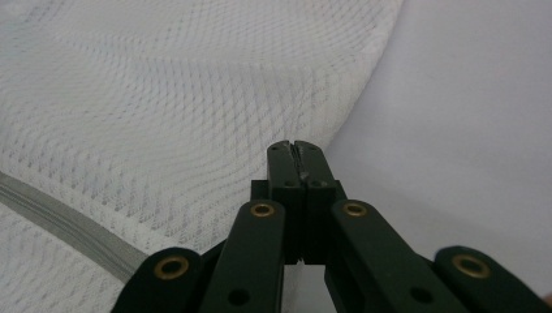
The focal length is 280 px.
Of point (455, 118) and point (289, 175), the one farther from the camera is point (455, 118).
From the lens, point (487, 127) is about 5.4 inches away.
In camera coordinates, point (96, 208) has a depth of 5.0 inches.
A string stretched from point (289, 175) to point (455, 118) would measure 4.3 inches.
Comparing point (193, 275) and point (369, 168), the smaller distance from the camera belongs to point (193, 275).
